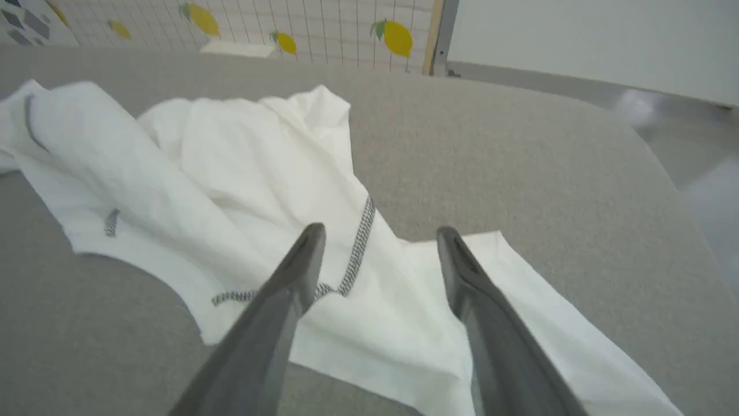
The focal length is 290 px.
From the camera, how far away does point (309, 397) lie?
15.3 cm

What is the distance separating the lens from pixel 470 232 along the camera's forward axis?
21.4 centimetres

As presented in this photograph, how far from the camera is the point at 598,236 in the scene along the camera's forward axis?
0.723 ft

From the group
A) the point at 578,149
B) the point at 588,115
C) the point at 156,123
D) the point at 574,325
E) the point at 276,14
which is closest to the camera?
the point at 574,325

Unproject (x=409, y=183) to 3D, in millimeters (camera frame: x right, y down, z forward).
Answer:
(36, -20, 240)

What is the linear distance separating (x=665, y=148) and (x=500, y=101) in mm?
912

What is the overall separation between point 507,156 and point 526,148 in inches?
1.11

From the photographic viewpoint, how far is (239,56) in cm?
38.3

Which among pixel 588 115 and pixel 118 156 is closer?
pixel 118 156

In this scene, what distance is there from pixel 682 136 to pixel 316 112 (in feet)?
4.06

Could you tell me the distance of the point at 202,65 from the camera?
361mm

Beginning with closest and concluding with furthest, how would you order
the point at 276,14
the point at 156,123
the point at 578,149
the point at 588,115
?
the point at 156,123 → the point at 578,149 → the point at 588,115 → the point at 276,14

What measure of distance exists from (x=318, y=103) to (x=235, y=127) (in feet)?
0.26

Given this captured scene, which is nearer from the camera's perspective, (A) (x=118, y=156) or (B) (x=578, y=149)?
(A) (x=118, y=156)

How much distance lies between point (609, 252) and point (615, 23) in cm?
95.1

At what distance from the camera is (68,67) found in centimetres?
36.1

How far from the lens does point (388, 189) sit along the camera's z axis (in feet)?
0.77

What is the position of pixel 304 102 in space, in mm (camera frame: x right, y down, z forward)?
(-57, -95, 256)

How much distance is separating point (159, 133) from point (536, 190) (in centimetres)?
30.3

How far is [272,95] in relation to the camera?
1.031ft

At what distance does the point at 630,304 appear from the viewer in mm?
189

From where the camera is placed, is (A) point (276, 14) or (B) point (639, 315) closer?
(B) point (639, 315)

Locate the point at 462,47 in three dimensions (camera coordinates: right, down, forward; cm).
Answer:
(31.0, -52.4, 91.4)
